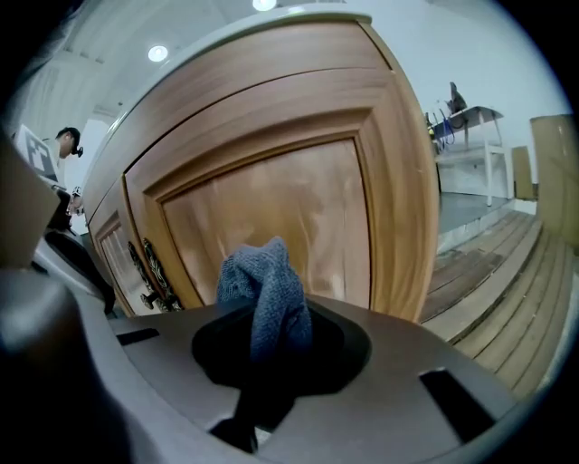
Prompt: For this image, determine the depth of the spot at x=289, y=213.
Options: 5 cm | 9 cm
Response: 9 cm

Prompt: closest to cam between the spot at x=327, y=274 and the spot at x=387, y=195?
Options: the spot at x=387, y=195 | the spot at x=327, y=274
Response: the spot at x=387, y=195

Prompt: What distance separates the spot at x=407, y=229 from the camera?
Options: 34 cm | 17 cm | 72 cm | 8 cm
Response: 8 cm

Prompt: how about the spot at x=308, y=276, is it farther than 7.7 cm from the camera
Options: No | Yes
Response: Yes

